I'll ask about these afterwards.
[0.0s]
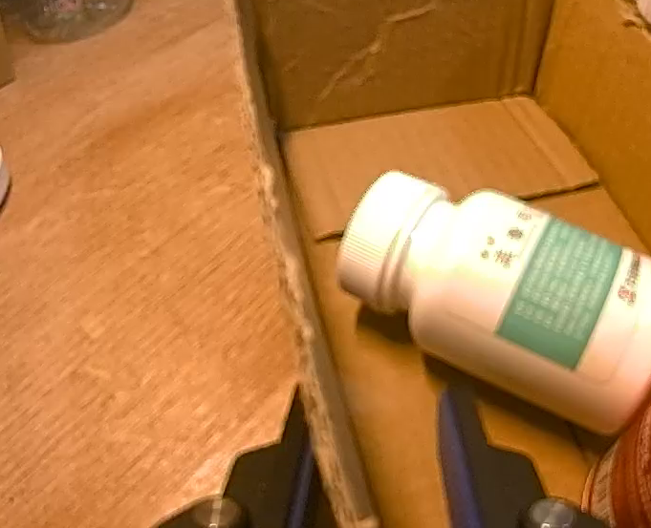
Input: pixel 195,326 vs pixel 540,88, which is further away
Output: pixel 540,88
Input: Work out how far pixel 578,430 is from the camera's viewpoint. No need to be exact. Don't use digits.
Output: five inches
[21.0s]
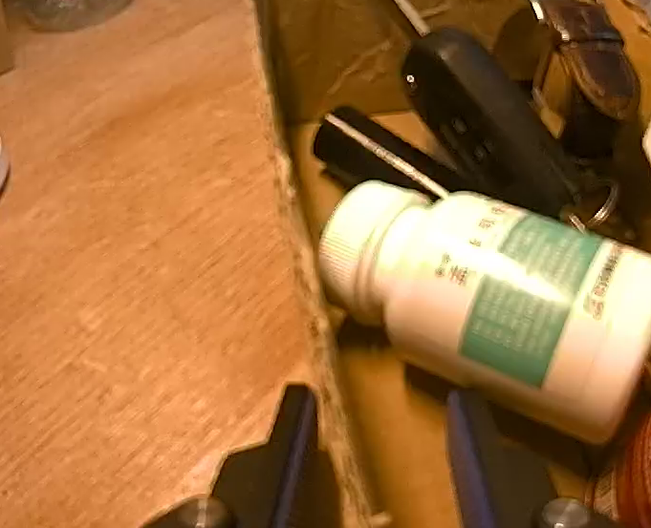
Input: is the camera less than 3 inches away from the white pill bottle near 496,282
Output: no
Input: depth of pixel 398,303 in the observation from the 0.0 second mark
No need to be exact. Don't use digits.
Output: five inches
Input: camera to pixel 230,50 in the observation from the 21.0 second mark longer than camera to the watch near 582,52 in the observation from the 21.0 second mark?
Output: yes
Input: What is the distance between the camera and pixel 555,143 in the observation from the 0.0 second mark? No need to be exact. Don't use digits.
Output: eight inches
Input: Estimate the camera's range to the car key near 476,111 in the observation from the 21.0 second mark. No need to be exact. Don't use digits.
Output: six inches
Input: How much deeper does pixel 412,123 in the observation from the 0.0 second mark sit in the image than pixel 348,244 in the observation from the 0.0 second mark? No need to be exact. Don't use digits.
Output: three inches
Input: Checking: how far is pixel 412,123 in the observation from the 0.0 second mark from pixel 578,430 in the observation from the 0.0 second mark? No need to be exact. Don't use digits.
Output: five inches
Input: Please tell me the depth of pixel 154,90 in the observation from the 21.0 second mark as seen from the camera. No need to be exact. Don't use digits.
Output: nine inches
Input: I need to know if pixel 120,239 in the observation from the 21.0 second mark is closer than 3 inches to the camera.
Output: no
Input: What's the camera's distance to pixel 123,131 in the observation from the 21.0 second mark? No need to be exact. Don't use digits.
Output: eight inches
